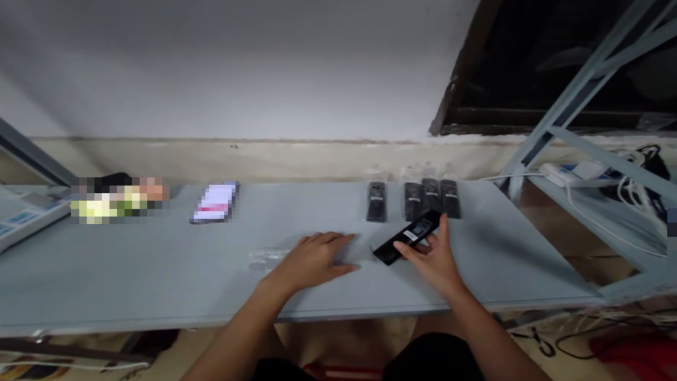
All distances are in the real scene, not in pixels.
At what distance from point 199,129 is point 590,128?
1065mm

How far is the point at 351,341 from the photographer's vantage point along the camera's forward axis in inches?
38.15

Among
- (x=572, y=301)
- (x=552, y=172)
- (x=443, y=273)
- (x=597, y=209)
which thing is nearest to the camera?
(x=443, y=273)

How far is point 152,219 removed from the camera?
1.846 ft

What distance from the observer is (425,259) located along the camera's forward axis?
40.6cm

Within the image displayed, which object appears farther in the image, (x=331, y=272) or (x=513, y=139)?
(x=513, y=139)

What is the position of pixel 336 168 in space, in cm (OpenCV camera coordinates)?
(-0.4, -8.5, 66.6)

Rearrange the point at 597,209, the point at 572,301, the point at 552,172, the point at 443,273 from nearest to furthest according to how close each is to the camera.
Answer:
1. the point at 443,273
2. the point at 572,301
3. the point at 597,209
4. the point at 552,172

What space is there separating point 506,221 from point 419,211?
0.199 metres

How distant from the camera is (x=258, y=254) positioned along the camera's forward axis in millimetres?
480

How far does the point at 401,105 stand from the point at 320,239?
1.449ft

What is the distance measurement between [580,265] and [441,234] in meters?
1.704

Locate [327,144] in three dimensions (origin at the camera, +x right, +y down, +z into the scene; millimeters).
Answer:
(-28, -164, 639)

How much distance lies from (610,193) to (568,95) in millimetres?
358

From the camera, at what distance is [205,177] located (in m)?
0.688

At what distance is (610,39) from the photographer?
0.341 meters

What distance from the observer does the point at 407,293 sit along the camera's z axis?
430 mm

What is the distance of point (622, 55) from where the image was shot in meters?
0.352

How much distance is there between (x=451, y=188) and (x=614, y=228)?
323 mm

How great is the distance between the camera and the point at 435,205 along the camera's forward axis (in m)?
0.569

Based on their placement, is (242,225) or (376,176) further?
(376,176)

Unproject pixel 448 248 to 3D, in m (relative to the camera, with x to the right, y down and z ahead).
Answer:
(0.191, 0.131, 0.417)

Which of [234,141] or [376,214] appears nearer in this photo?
[376,214]
